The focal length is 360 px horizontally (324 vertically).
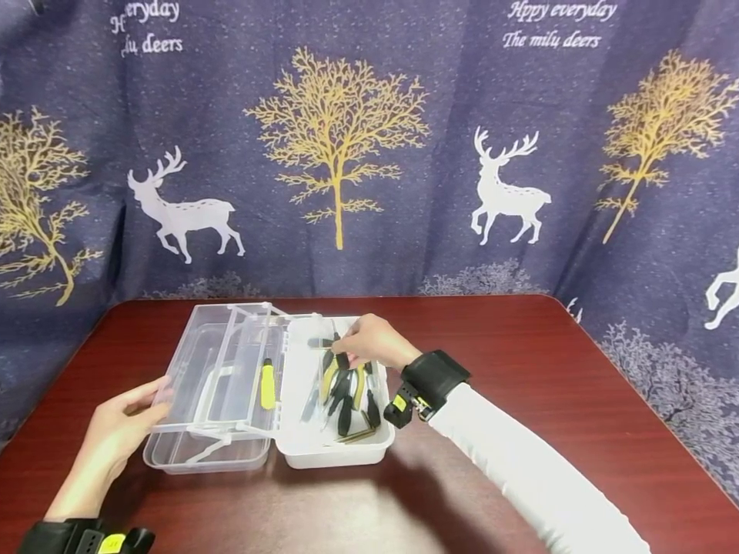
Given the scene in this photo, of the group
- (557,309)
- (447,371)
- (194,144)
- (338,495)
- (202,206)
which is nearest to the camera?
(447,371)

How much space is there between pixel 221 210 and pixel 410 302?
470 millimetres

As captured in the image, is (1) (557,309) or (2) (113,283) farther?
(1) (557,309)

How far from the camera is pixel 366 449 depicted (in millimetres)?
493

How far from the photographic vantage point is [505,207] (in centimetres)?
73.3

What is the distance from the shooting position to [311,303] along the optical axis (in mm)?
867

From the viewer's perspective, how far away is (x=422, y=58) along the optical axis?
0.55m

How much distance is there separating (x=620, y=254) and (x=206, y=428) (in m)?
0.76

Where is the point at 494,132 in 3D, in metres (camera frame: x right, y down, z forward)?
(0.219, -0.283, 0.642)

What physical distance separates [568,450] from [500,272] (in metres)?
0.42

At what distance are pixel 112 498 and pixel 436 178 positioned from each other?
70.9cm

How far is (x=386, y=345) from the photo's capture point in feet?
1.44

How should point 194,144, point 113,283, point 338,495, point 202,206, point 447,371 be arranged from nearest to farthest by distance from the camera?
point 447,371, point 338,495, point 194,144, point 202,206, point 113,283

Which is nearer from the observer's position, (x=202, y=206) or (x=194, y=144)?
(x=194, y=144)

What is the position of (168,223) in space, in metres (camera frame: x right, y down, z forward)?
(-0.361, -0.107, 0.640)

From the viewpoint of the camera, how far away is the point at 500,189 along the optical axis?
70.7 centimetres

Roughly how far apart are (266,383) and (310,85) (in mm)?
507

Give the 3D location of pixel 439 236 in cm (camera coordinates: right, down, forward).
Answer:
(14.4, -9.3, 75.1)

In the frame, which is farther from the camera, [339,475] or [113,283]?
[113,283]

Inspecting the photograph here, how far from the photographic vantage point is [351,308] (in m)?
0.88

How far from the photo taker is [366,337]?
0.45 m

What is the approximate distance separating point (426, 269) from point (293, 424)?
1.455 ft

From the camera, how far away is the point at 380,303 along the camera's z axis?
858 millimetres
